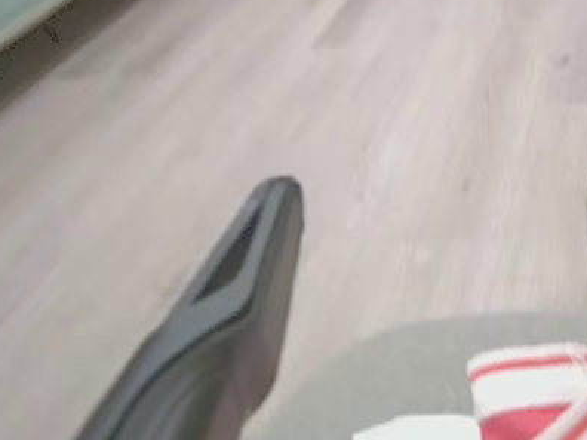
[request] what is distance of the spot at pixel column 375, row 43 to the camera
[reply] 1.502 m
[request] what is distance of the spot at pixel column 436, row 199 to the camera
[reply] 1.034 m
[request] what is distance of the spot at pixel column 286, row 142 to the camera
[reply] 1.316 m
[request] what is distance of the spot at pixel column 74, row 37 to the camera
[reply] 2.191 m
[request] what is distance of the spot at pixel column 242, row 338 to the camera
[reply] 0.081 m
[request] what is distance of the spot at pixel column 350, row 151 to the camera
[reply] 1.217 m
